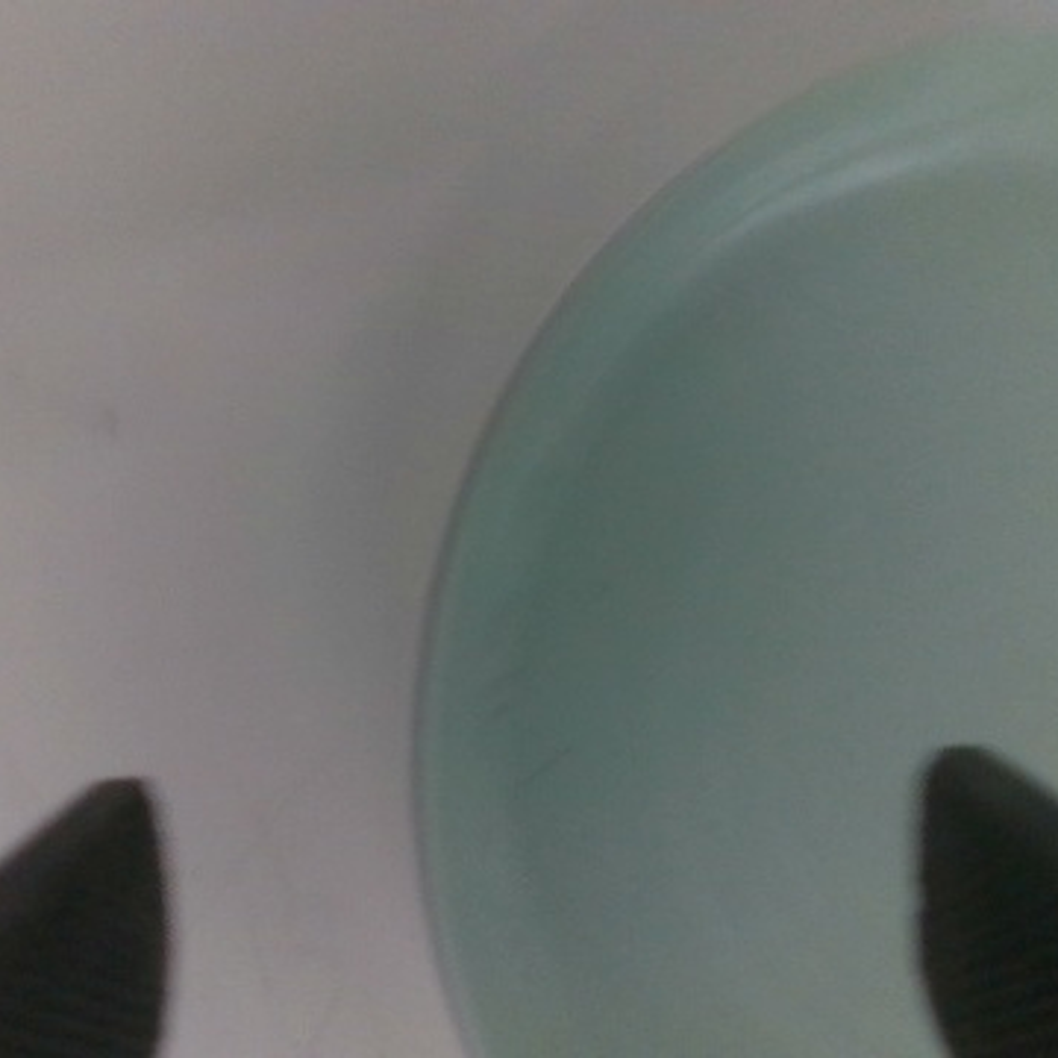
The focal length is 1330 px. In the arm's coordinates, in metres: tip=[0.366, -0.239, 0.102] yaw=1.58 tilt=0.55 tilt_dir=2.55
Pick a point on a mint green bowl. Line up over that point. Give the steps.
Mint green bowl: pixel (962, 459)
Spot straight below the gripper: (385, 801)
Error right in the image: about 0.092 m
Error up in the image: about 0.047 m
Image right, in the arm's axes = (cos(yaw), sin(yaw)) = (cos(1.58), sin(1.58)) = (-0.009, 1.000)
Image up, in the arm's axes = (-sin(yaw), cos(yaw)) = (-1.000, -0.009)
Move = error right * image right + error up * image up = 0.092 * (-0.009, 1.000) + 0.047 * (-1.000, -0.009) = (-0.048, 0.092) m
New position = tip + move = (0.366, -0.239) + (-0.048, 0.092) = (0.318, -0.147) m
Distance to move = sqrt((-0.048)^2 + 0.092^2) = 0.104 m
Lined up before the move (within 0.02 m)? 0.104 >= 0.02, so no
